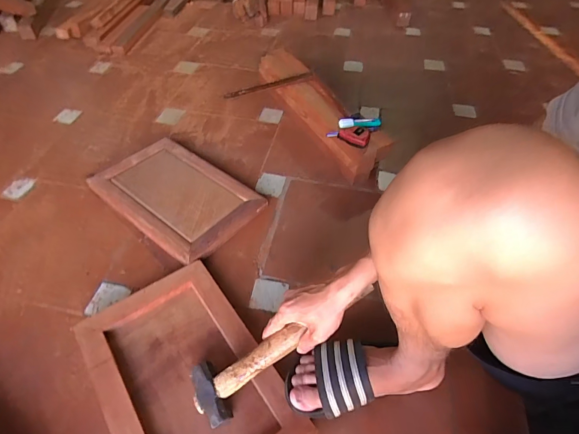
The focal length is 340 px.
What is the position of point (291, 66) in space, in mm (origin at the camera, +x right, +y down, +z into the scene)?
(8, -488, 1105)

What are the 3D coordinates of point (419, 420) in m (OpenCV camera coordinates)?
(0.207, 0.324, 0.542)

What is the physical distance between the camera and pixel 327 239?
76.1 centimetres

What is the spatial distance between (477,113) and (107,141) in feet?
3.756

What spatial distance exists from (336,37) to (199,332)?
136.9cm

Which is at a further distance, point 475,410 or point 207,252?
point 207,252

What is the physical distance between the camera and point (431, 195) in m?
0.194

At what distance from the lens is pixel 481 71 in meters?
1.299

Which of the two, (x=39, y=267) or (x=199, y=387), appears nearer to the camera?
(x=199, y=387)

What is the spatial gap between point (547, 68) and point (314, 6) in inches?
38.46

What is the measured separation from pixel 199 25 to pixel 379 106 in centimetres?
90.7

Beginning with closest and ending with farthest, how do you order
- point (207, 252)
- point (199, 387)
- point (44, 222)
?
point (199, 387)
point (207, 252)
point (44, 222)

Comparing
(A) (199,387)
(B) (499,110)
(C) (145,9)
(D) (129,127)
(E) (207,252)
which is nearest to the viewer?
(A) (199,387)

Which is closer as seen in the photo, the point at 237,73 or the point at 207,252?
the point at 207,252

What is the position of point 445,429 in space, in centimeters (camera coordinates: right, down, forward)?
(24.6, 33.4, 53.6)

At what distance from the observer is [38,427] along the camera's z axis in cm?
52.7

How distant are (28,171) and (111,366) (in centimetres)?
62.1

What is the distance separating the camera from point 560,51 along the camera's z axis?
4.544ft

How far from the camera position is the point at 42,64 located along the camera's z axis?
1228 millimetres

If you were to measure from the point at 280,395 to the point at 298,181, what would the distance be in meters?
0.514

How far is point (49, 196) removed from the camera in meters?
0.835

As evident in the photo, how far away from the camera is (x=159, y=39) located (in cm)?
138.5

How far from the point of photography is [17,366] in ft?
1.903
